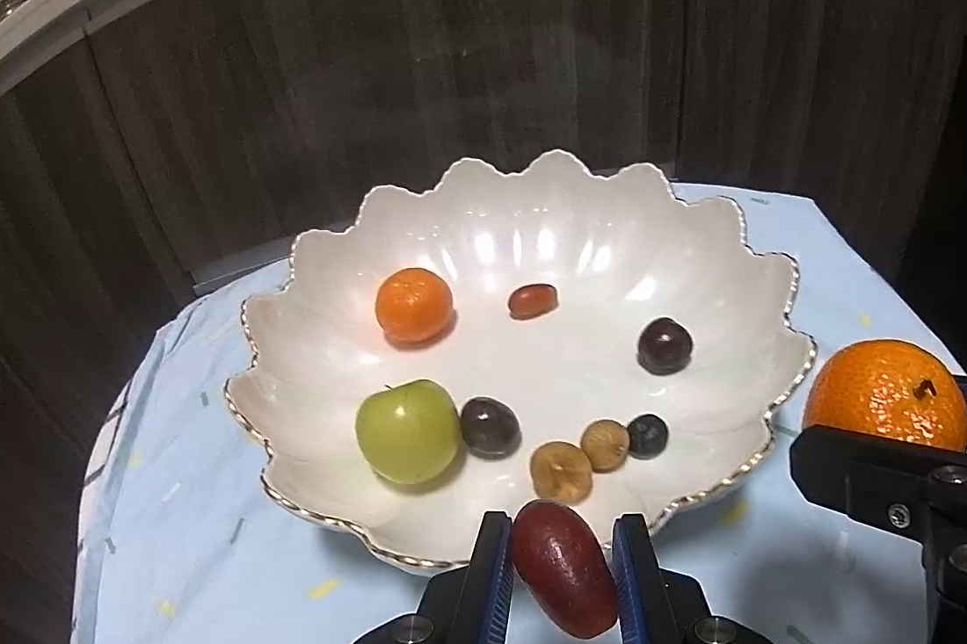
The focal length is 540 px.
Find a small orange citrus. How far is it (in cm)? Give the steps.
Location: (413, 303)
Endpoints: (406, 268), (423, 347)
Size in the image = sqrt((423 - 406)^2 + (347 - 268)^2) = 81 px
Physical size ≈ 4.7 cm
Depth = focal length * physical size / size in the image = 540 * 4.7 / 81 = 31.3 cm
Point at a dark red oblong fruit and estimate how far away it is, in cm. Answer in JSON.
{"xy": [567, 567], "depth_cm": 10.7}
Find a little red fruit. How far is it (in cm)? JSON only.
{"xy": [532, 299], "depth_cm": 31.7}
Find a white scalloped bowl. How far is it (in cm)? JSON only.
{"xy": [763, 288], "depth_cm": 26.3}
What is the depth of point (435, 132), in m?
0.481
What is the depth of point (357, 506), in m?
0.219
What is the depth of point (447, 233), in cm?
33.7
